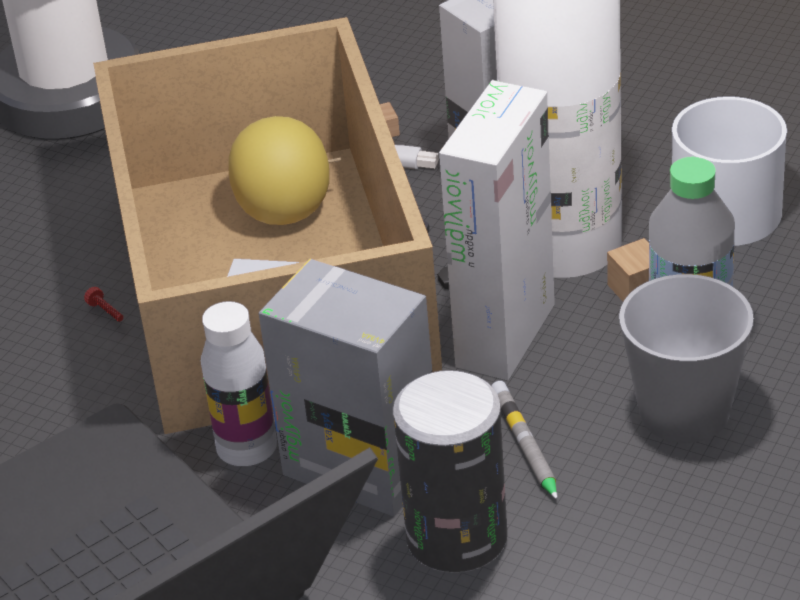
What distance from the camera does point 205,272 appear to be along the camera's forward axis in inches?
63.43

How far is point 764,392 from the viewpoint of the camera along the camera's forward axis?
1.469m

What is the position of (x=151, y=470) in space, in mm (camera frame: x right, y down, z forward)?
(-168, 116, 1437)

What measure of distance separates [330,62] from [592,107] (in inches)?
10.43

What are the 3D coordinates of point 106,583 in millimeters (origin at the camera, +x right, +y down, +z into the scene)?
(-188, 182, 1358)

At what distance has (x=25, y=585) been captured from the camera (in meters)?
1.364

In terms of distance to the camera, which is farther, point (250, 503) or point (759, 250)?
point (759, 250)

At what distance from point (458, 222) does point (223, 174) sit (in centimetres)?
34.1

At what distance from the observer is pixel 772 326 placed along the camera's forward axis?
152.1 centimetres

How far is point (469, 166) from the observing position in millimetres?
1386

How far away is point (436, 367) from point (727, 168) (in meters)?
0.263

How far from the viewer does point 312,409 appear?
1.378 meters

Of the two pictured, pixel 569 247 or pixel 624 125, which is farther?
pixel 624 125

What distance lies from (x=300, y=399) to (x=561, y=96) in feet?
0.947

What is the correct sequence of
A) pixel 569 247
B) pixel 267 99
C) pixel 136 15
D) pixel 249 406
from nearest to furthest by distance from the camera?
pixel 249 406, pixel 569 247, pixel 267 99, pixel 136 15

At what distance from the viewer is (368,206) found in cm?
166.0

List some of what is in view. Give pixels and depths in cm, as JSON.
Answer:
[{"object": "box", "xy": [342, 372], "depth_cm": 133.9}, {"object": "can", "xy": [451, 471], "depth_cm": 129.7}]

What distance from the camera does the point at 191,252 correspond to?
5.352 feet
